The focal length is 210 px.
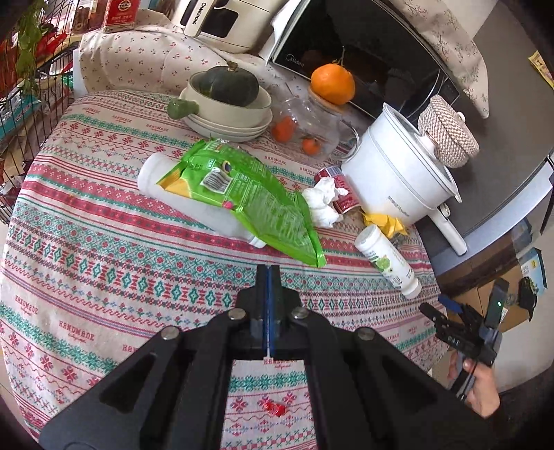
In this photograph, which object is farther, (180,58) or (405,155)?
(180,58)

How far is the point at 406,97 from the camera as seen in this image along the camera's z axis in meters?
0.377

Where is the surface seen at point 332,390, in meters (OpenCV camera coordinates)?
(0.018, 0.048, 0.042)

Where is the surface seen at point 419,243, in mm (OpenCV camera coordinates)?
(396, 66, 452)

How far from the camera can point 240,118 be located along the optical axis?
0.290 meters

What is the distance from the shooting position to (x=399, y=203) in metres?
0.323

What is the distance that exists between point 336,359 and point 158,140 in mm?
334

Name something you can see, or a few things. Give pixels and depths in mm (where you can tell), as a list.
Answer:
- red can (341, 188)
- squash (232, 85): 280 mm
- crumpled tissue (321, 204): 285 mm
- green snack bag (249, 197): 190 mm
- wire rack (24, 103)
- white bottle (152, 176): 196 mm

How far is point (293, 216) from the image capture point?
0.227m

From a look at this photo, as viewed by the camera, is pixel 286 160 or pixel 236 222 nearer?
pixel 236 222

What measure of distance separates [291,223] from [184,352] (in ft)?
0.570

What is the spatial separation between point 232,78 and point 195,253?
264mm

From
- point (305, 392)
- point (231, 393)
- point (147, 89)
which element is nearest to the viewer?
point (231, 393)

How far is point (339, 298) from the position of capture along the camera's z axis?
269mm

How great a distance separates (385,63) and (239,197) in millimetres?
434

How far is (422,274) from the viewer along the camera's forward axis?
0.382 metres

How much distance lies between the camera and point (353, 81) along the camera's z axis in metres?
0.285

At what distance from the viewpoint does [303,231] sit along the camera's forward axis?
232 mm
